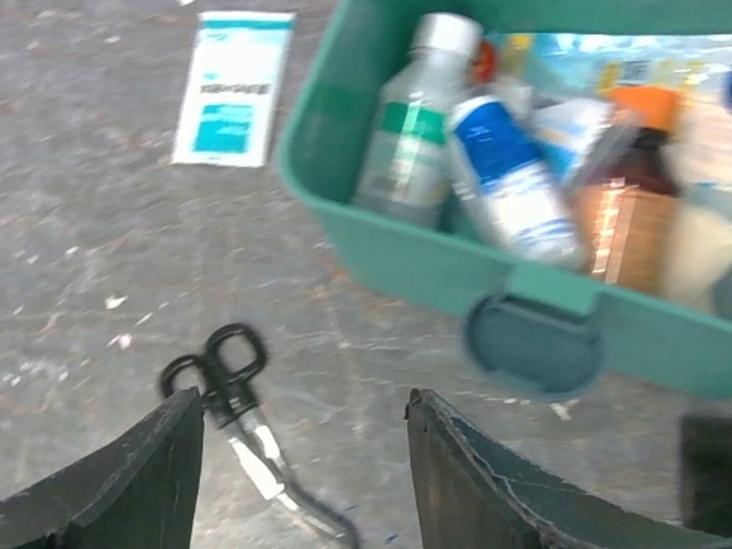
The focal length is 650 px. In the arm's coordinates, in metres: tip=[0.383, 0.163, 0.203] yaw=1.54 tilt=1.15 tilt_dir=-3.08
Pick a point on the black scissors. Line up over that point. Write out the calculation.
Black scissors: pixel (232, 405)
Going straight down, the gripper lands at: (381, 454)
Gap right in the image ≈ -0.079 m
Gap up in the image ≈ 0.027 m
Image right, in the arm's axes = (cos(yaw), sin(yaw)) = (cos(1.54), sin(1.54)) = (0.031, 1.000)
Image up, in the arm's axes = (-sin(yaw), cos(yaw)) = (-1.000, 0.031)
Move = gap right × image right + gap up × image up = -0.079 × (0.031, 1.000) + 0.027 × (-1.000, 0.031) = (-0.029, -0.078) m
New position = tip + move = (0.383, 0.163) + (-0.029, -0.078) = (0.354, 0.085) m
Distance to move = √((-0.029)² + (-0.078)²) = 0.083 m
Lined up before the move (within 0.02 m)? 0.083 ≥ 0.02, so no
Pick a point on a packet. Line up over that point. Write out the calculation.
Packet: pixel (241, 41)
Going straight down, the gripper lands at: (381, 454)
Gap right in the image ≈ -0.079 m
Gap up in the image ≈ 0.250 m
Image right, in the arm's axes = (cos(yaw), sin(yaw)) = (cos(1.54), sin(1.54)) = (0.031, 1.000)
Image up, in the arm's axes = (-sin(yaw), cos(yaw)) = (-1.000, 0.031)
Move = gap right × image right + gap up × image up = -0.079 × (0.031, 1.000) + 0.250 × (-1.000, 0.031) = (-0.252, -0.071) m
New position = tip + move = (0.383, 0.163) + (-0.252, -0.071) = (0.131, 0.092) m
Distance to move = √((-0.252)² + (-0.071)²) = 0.262 m
Lined up before the move (within 0.02 m)? 0.262 ≥ 0.02, so no
